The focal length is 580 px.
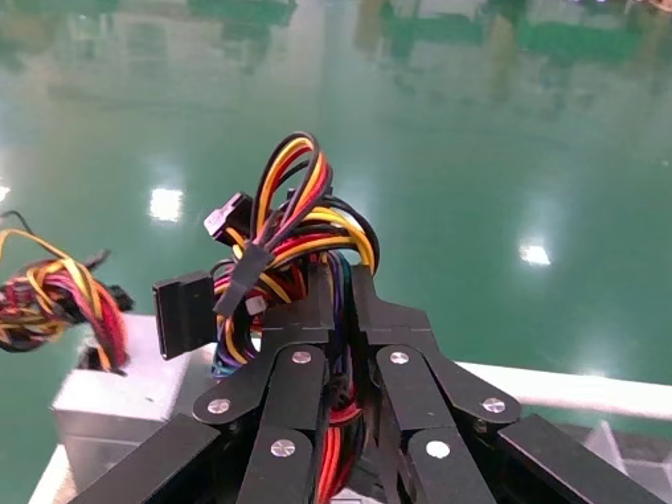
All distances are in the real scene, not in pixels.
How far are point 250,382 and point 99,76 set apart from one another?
11.557 feet

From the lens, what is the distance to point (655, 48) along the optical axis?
456.3 cm

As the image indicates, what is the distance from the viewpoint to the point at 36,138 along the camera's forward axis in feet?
8.522

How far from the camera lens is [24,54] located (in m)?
3.355

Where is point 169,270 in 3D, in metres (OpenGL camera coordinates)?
(-0.580, -0.065, -1.977)

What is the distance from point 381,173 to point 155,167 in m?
1.003

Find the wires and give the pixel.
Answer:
[300, 217]

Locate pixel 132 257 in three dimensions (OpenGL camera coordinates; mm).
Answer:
(-723, -19, -2010)

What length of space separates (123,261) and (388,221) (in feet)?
3.376

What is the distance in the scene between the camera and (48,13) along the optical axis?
3946 millimetres

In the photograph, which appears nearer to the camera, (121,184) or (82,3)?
(121,184)

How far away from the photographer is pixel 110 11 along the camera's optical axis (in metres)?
4.099

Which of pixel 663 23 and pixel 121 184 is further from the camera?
pixel 663 23

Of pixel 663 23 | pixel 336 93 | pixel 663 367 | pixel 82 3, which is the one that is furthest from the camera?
pixel 663 23

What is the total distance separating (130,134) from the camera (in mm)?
2713

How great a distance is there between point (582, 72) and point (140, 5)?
3.157 metres

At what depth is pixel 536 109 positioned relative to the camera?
11.051 ft

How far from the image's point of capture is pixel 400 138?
2.930 metres
